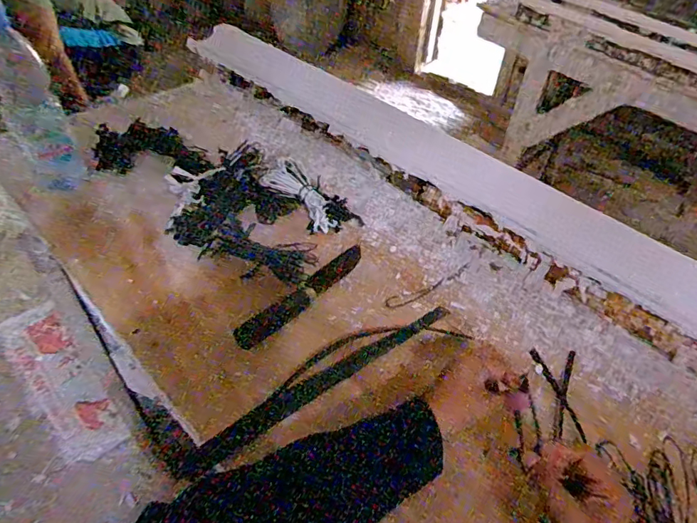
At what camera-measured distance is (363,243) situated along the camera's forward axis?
2.128 ft

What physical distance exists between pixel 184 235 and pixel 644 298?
0.580m

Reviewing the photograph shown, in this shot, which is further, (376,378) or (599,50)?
(599,50)

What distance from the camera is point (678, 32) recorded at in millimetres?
1285

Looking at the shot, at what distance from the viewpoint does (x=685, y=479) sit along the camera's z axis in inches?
17.41

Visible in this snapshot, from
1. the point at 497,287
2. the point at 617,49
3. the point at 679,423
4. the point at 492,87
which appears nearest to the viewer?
the point at 679,423

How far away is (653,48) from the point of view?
4.165 ft

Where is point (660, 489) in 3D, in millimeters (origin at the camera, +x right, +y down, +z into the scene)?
(304, 222, 435)

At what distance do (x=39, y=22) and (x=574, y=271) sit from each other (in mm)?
720

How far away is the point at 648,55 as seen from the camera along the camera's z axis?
3.767ft

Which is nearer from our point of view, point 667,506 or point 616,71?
point 667,506

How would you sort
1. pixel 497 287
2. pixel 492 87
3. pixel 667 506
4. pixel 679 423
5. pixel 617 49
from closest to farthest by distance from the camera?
1. pixel 667 506
2. pixel 679 423
3. pixel 497 287
4. pixel 617 49
5. pixel 492 87

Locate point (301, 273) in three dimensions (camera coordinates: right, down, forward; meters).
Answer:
(-0.059, 0.016, 0.593)

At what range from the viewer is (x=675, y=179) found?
124.8cm

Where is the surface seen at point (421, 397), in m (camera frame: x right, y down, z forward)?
(0.079, 0.146, 0.491)

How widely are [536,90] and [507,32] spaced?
0.198 metres

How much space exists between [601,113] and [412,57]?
5.056ft

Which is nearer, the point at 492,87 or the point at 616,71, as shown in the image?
the point at 616,71

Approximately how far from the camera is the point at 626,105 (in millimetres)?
1260

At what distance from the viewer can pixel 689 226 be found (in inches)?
49.64

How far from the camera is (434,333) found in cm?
55.4

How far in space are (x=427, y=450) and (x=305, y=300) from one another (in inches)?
8.75

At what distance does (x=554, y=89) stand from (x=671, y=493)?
1.251 metres
